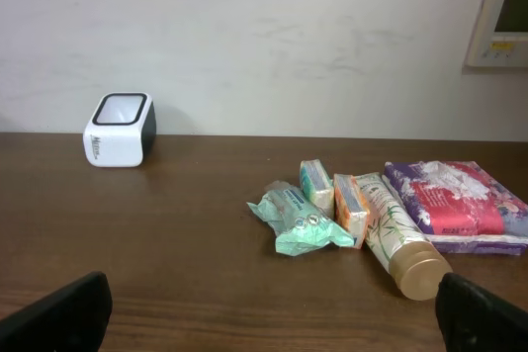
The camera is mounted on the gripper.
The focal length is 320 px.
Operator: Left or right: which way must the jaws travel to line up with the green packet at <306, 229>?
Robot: right
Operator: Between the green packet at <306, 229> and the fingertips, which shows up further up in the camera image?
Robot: the green packet at <306, 229>
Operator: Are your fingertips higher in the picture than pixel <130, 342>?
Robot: yes
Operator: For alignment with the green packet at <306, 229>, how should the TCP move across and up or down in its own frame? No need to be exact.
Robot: 4 cm to the right, 11 cm down
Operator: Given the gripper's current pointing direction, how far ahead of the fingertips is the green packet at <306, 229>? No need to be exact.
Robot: 19 cm
